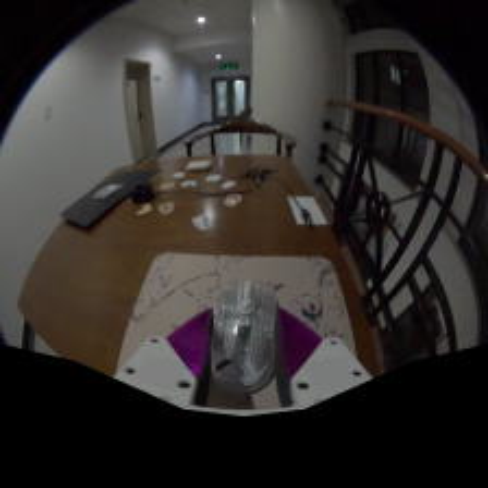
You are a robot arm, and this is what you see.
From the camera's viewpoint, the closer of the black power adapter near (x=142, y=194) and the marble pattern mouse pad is the marble pattern mouse pad.
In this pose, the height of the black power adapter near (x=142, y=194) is 3.0 cm.
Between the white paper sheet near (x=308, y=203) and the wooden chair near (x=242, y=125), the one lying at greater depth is the wooden chair.
